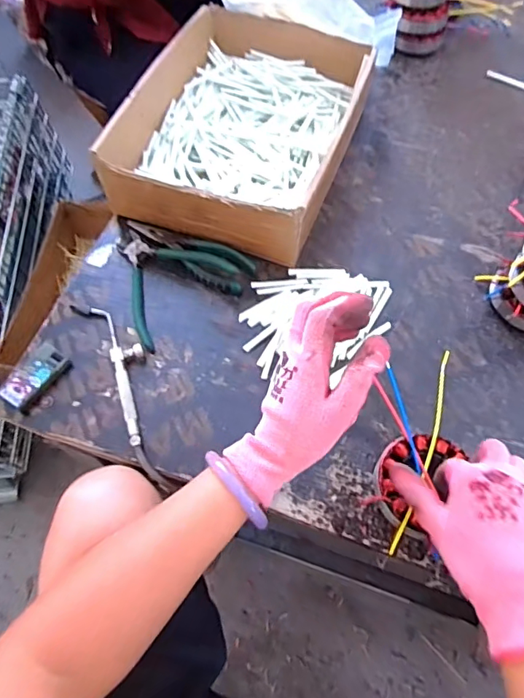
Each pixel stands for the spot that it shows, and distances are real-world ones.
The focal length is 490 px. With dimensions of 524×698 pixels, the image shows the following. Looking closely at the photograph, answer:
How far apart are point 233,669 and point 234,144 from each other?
2.789ft

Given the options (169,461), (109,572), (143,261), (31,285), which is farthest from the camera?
(31,285)

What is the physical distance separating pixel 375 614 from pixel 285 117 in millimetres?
828

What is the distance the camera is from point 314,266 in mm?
564

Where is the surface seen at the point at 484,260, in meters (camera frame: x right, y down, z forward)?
(0.257, -0.102, 0.568)

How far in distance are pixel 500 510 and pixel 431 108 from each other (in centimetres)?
58.8

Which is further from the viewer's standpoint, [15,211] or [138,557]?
[15,211]

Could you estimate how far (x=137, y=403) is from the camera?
480 millimetres

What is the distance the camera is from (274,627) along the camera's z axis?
0.884 metres

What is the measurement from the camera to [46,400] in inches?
18.96

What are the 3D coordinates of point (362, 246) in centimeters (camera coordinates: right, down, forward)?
(11.8, -12.0, 57.5)

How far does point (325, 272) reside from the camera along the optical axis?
1.821 ft

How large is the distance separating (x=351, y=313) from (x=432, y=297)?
0.718ft

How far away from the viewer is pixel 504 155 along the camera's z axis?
2.138 feet

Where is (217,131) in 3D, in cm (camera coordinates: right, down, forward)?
(-5.8, -27.9, 63.2)

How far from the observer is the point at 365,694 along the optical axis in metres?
0.835

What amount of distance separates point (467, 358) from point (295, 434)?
0.829 ft

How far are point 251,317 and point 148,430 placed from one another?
0.159 metres

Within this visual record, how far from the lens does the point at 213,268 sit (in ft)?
1.777

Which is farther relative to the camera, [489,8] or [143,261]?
[489,8]

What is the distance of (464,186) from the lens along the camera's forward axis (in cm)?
62.9

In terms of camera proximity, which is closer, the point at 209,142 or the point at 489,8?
the point at 209,142

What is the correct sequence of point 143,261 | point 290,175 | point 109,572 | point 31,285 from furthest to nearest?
point 31,285
point 290,175
point 143,261
point 109,572
